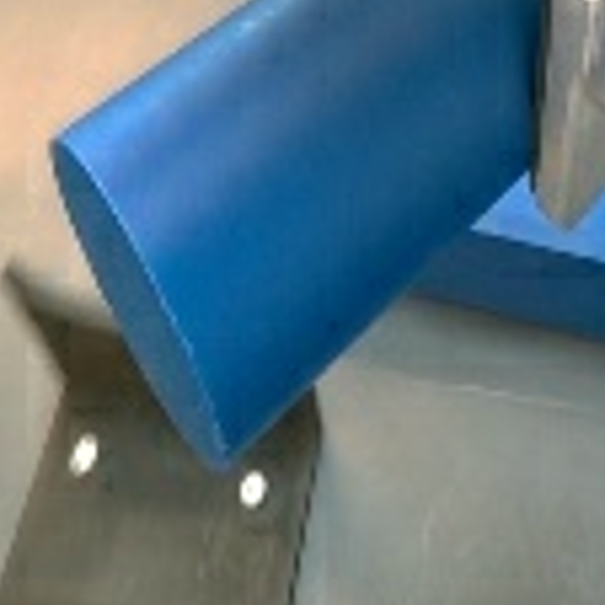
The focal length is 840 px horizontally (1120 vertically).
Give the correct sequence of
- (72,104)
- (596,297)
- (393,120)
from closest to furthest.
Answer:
(393,120)
(596,297)
(72,104)

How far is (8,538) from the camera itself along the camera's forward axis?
0.386m

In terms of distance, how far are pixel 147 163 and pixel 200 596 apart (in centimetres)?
27.4

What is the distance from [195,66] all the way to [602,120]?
56 millimetres

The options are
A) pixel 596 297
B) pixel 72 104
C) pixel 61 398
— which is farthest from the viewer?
pixel 72 104

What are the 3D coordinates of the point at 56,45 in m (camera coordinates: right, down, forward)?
(-0.140, -0.112, 0.503)

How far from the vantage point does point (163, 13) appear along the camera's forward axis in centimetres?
50.4

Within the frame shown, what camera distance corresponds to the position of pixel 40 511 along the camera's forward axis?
38.1 cm

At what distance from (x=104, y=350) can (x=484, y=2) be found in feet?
0.912

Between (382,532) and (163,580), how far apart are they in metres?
0.091

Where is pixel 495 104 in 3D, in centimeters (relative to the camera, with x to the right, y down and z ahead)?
(2.8, -2.1, 11.6)

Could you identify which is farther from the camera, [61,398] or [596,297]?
[61,398]

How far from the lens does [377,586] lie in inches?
13.88

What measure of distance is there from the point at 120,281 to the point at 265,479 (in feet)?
0.870

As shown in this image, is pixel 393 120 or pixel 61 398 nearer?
pixel 393 120

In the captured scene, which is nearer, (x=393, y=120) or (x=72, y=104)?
(x=393, y=120)

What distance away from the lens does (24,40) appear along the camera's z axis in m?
0.508

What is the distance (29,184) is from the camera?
46.5 cm

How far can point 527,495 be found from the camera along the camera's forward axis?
357 mm

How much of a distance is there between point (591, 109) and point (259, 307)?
0.050m

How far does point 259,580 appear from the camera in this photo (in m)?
0.354

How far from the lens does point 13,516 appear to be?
390 millimetres

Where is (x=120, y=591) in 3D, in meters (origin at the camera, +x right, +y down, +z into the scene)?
(-0.072, 0.088, 0.362)
